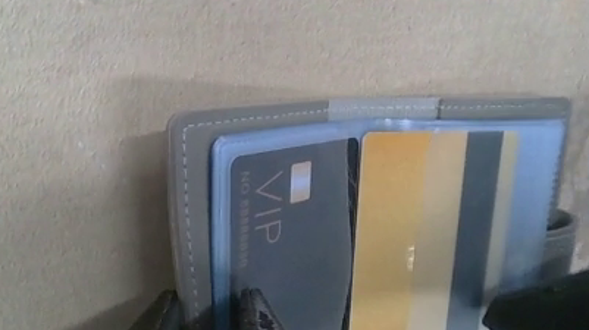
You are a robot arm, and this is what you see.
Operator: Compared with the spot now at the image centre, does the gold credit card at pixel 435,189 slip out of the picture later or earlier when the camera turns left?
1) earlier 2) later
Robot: 1
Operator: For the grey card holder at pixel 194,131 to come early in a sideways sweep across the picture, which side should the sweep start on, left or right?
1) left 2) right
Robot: 1
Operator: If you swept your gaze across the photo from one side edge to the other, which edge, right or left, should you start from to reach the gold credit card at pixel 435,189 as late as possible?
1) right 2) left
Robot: 2
